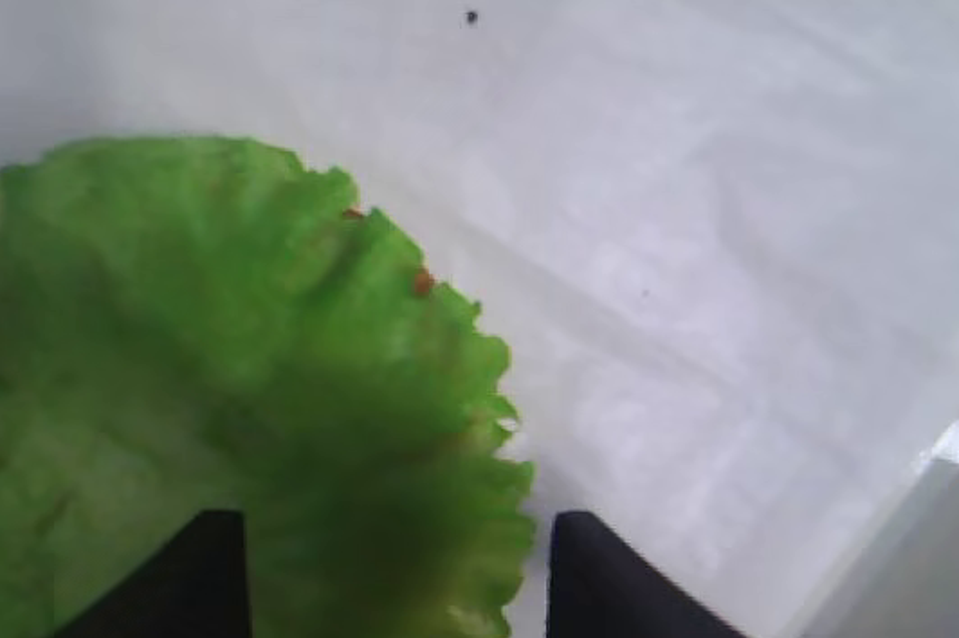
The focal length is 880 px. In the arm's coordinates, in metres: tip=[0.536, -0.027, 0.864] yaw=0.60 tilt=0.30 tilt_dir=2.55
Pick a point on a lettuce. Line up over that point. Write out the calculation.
Lettuce: pixel (134, 336)
Spot straight below the gripper: (416, 518)
Gap right in the picture: about -0.047 m
Gap up in the picture: about 0.029 m
Picture right, in the arm's axes = (cos(yaw), sin(yaw)) = (cos(0.60), sin(0.60)) = (0.825, 0.565)
Picture up, in the arm's axes = (-sin(yaw), cos(yaw)) = (-0.565, 0.825)
Move = gap right * picture right + gap up * picture up = -0.047 * (0.825, 0.565) + 0.029 * (-0.565, 0.825) = (-0.055, -0.003) m
New position = tip + move = (0.536, -0.027) + (-0.055, -0.003) = (0.481, -0.030) m
Length of the move = sqrt((-0.055)^2 + (-0.003)^2) = 0.055 m
Already lined up (within 0.02 m)? 0.055 >= 0.02, so no
